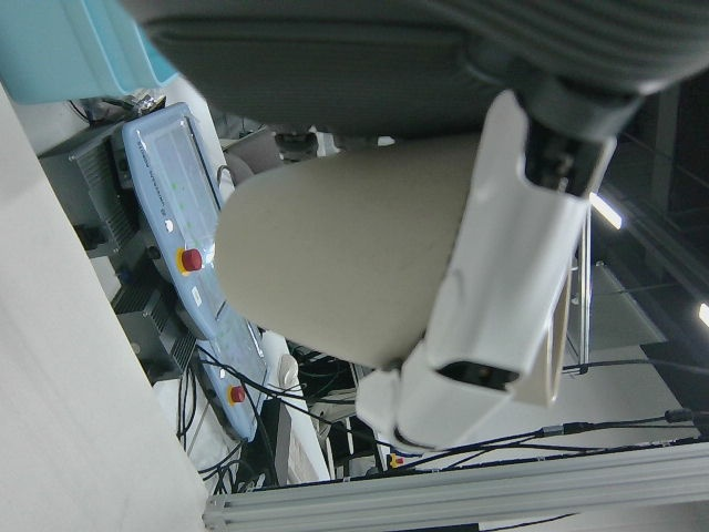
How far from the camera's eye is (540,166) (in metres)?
0.07

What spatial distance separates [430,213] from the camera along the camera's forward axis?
10.6cm

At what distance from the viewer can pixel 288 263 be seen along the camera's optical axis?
124 millimetres

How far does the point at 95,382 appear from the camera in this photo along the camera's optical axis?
47.1 cm

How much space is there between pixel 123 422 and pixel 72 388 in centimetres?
8.1

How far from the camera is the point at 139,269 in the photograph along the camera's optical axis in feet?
2.23

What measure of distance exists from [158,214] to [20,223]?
0.20 metres

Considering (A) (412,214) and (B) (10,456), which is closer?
(A) (412,214)

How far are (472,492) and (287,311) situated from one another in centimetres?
53.5

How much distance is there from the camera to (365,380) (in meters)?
0.13

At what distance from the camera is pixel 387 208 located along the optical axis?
0.11 m

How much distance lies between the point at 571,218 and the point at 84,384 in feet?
1.58

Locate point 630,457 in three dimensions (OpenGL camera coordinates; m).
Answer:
(0.310, -0.218, -0.577)

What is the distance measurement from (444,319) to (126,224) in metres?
0.59

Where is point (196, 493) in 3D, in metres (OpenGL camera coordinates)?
(-0.192, -0.277, -0.617)

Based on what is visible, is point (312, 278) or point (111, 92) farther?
point (111, 92)

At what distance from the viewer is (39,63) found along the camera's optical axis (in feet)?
1.40

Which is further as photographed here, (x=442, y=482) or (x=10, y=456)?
(x=442, y=482)

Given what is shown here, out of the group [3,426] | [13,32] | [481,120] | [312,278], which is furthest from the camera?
[13,32]

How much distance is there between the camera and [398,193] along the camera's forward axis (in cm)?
11.1

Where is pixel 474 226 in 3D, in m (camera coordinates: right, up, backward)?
(0.019, 0.006, -0.082)

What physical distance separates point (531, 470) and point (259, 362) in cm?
57.0

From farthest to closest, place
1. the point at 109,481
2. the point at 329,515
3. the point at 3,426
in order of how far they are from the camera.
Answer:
the point at 329,515 > the point at 109,481 > the point at 3,426
